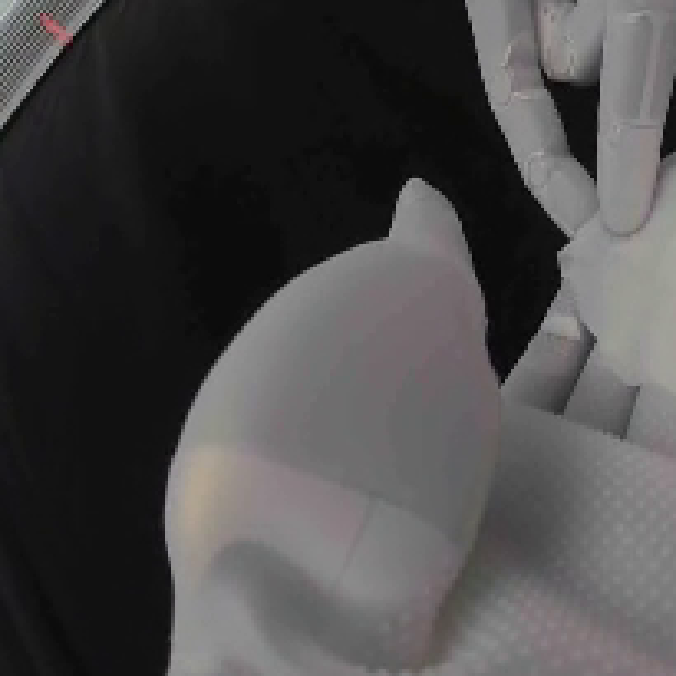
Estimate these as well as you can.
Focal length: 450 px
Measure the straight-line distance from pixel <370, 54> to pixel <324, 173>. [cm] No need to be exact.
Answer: 22
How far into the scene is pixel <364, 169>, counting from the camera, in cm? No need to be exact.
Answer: 72
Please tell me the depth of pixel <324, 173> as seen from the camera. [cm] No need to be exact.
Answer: 75
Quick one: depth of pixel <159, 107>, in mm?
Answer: 913
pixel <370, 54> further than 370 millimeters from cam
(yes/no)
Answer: Yes
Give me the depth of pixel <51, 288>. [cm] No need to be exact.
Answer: 89
